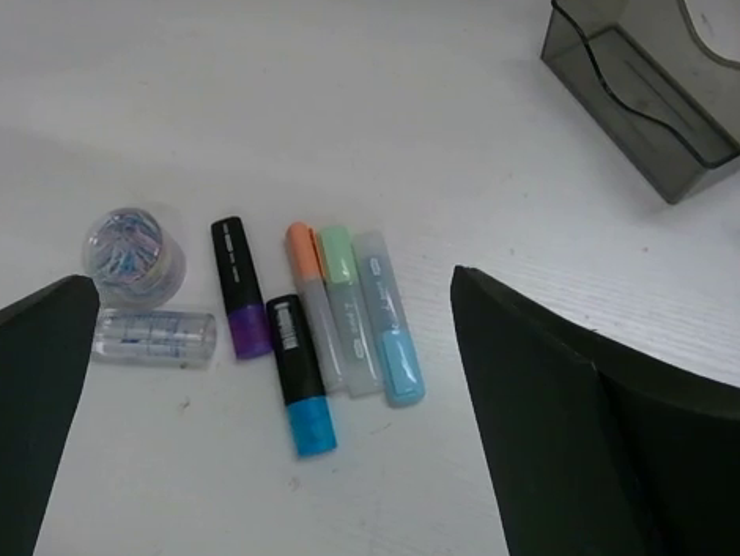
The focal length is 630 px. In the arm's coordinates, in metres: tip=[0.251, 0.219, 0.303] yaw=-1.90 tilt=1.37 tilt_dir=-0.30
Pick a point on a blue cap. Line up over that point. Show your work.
Blue cap: at (310, 419)
Spot straight below the gripper: (362, 443)
Offset right in the image ≈ -0.030 m
Offset up in the image ≈ 0.013 m
Image right, in the arm's axes = (cos(yaw), sin(yaw)) = (cos(-1.90), sin(-1.90)) = (-0.323, -0.946)
Image up, in the arm's axes = (-sin(yaw), cos(yaw)) = (0.946, -0.323)
Move = offset right * image right + offset up * image up = -0.030 * (-0.323, -0.946) + 0.013 * (0.946, -0.323) = (0.022, 0.024) m
Goal = tip + move = (0.251, 0.219) + (0.022, 0.024) = (0.273, 0.243) m
Distance to move = sqrt(0.022^2 + 0.024^2) = 0.033 m
Lined up already (within 0.02 m)? 0.033 >= 0.02, so no
